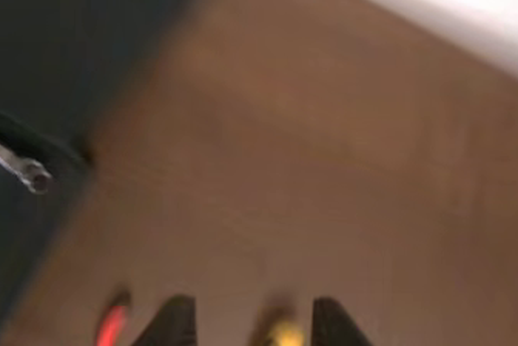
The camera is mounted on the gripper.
Projected onto the approach axis, the distance from the fingertips to the silver wrench comes to 273 mm.
The side offset from the fingertips to the silver wrench works out to 183 mm to the left.
